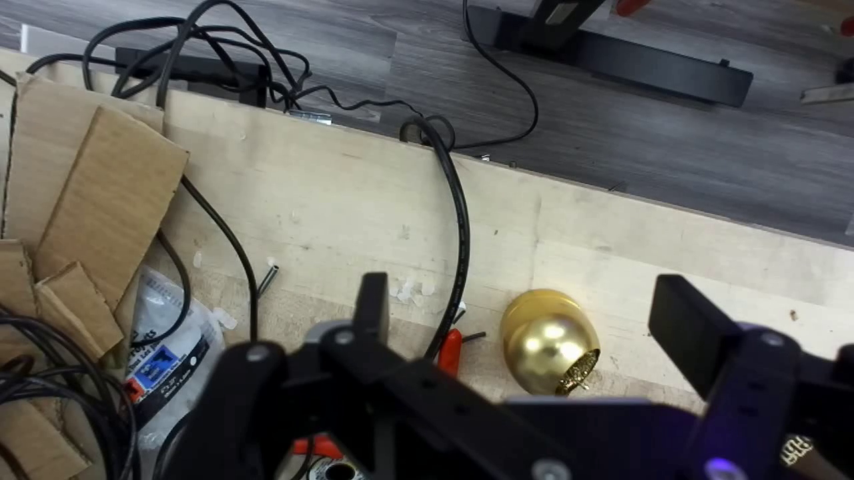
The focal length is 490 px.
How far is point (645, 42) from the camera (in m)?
1.195
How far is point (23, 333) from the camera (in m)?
0.358
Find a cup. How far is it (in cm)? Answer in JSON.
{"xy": [797, 451], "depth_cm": 35.4}
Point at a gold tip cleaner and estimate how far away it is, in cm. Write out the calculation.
Location: (550, 344)
Endpoints: (516, 296), (577, 387)
Apparent size = sqrt((577 - 516)^2 + (387 - 296)^2) = 110 px
True size: about 7.6 cm
Distance from the camera = focal length * true size / apparent size = 490 * 7.6 / 110 = 33.9 cm
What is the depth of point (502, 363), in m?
0.395
